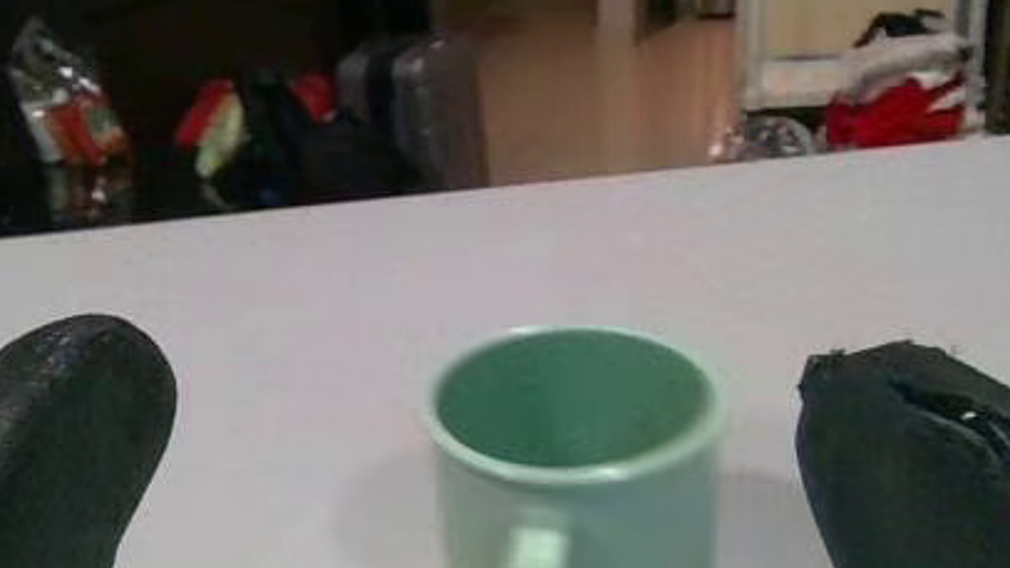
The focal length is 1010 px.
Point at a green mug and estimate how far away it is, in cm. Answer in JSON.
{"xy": [574, 504], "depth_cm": 23.9}
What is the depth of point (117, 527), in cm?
8.6
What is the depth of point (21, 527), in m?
0.068
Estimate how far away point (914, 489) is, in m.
0.080
